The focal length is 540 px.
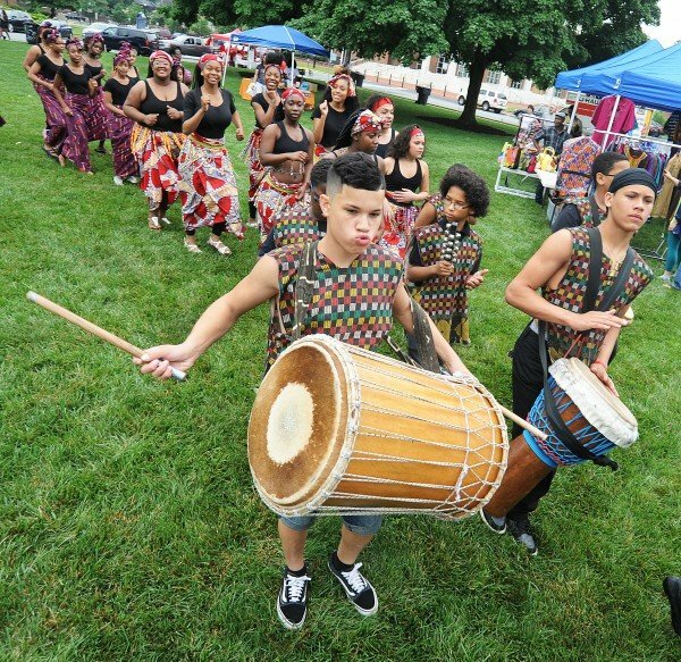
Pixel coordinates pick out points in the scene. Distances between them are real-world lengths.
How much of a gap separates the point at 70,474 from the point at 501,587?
2376mm

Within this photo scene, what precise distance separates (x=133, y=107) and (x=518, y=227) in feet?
21.6

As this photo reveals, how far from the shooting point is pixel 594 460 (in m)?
2.54

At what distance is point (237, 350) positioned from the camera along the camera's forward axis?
443 centimetres

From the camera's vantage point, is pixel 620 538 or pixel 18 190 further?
pixel 18 190

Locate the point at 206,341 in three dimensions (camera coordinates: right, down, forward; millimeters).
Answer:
(-533, 40, 2158)

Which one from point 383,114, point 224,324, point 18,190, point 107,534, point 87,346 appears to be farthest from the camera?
point 18,190

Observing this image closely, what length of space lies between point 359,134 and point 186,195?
2.50 m

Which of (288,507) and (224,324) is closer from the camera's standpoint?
(288,507)

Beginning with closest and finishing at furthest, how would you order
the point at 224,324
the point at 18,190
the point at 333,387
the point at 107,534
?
1. the point at 333,387
2. the point at 224,324
3. the point at 107,534
4. the point at 18,190

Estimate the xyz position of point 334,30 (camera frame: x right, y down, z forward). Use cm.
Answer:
(-23, -1125, 2038)

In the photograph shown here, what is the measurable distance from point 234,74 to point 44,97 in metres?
22.6

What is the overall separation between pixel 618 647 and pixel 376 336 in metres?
1.90

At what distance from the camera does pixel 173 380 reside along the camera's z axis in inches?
155

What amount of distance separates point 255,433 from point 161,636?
1.05m

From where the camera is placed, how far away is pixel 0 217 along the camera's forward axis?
6.23m

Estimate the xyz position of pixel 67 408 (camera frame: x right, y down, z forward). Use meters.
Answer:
(-1.76, 0.50, 3.52)

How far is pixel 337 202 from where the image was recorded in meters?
2.13

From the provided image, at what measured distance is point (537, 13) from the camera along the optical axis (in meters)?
20.8

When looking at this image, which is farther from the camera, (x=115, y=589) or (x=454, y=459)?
(x=115, y=589)

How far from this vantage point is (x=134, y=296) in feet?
16.6

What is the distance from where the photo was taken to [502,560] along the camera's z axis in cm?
296

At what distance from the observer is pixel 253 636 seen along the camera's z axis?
2389mm
